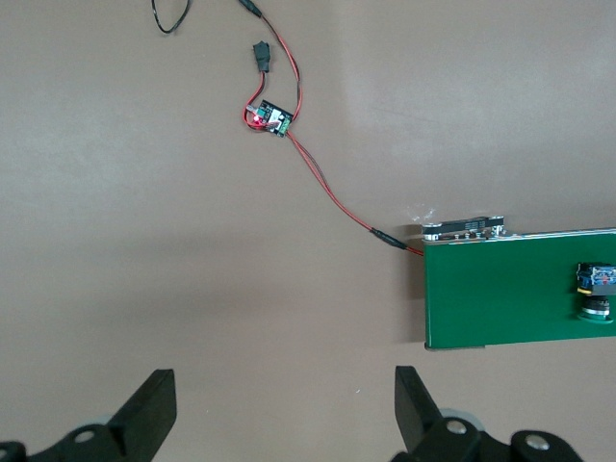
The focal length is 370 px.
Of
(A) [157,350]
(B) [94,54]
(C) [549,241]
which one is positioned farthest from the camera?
(A) [157,350]

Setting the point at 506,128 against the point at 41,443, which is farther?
the point at 41,443

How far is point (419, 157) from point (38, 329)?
2.153 ft

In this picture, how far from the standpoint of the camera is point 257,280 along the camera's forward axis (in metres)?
0.579

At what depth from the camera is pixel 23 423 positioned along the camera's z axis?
62.2cm

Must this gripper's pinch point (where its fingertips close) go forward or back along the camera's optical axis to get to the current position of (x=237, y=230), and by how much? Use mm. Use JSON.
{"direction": "forward", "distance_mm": 401}

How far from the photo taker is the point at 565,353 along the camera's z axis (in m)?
0.594

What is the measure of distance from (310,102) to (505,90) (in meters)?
0.279

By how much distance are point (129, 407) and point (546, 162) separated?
608 mm

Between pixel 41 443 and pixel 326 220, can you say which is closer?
pixel 326 220

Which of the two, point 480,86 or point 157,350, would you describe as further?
point 157,350

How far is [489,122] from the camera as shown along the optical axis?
1.756ft

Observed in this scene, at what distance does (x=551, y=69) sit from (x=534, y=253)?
263 millimetres

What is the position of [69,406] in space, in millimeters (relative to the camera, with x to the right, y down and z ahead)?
(-403, 286, 617)

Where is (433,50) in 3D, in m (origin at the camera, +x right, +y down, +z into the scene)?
(0.172, -0.259, 0.520)

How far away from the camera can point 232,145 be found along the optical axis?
545 mm

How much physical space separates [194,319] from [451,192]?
441 mm

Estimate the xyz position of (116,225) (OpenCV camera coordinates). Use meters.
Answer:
(-0.296, -0.014, 0.566)

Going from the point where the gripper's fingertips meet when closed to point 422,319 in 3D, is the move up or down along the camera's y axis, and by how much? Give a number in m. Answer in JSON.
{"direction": "down", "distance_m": 0.070}

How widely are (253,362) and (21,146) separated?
47.8cm

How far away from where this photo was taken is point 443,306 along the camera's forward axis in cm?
51.2

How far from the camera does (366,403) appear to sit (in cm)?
61.3

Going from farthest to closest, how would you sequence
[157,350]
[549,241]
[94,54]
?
1. [157,350]
2. [94,54]
3. [549,241]

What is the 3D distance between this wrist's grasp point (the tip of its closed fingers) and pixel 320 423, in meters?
0.521

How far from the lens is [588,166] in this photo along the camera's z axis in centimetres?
54.3

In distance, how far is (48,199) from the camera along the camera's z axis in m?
0.559

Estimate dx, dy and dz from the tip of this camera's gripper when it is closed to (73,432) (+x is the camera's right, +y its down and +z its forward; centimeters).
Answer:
(-5.5, -0.8, -6.2)
